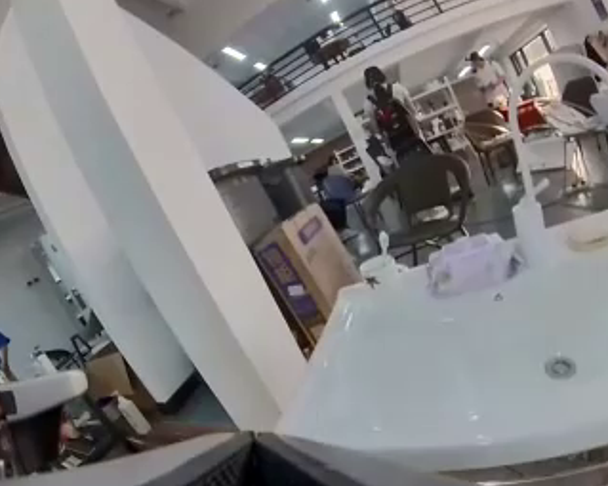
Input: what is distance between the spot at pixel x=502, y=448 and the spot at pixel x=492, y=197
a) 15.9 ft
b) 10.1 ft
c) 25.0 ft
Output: b
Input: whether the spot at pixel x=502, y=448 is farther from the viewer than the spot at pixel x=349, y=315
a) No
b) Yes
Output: a
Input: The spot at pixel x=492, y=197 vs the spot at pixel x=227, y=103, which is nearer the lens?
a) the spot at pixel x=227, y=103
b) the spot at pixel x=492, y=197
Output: b
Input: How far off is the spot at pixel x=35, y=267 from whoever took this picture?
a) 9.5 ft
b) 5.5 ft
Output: a
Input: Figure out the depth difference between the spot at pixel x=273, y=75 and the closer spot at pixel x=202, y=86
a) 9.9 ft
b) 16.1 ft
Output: a
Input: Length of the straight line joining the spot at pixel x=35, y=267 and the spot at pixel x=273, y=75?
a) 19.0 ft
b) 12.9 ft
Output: a
